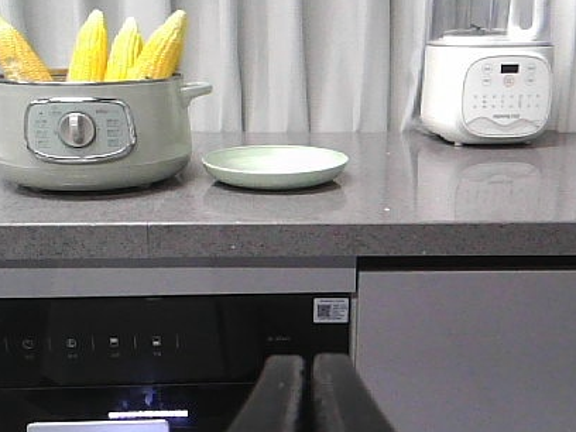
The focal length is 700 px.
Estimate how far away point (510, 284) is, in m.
0.783
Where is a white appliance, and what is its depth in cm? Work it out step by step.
Location: (490, 34)
Opposite edges: (426, 25), (550, 34)
Size in pixels = sqrt((550 - 426)^2 + (34 - 25)^2) = 124 px
Actual size: about 22.1 cm
Depth = focal length * actual size / size in pixels = 700 * 22.1 / 124 = 124.8 cm
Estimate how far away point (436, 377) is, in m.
0.815
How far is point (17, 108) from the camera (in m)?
0.799
